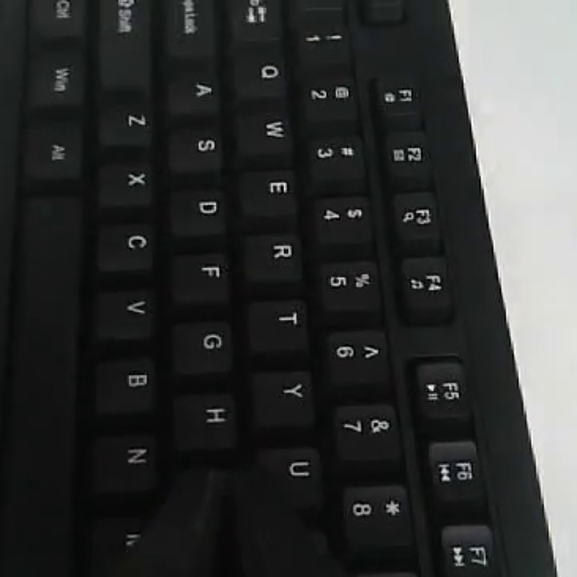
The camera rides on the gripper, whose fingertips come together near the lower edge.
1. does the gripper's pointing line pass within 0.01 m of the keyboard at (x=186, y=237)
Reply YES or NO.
NO
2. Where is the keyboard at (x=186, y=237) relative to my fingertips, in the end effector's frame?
left: 0.008 m, up: 0.030 m, forward: 0.099 m
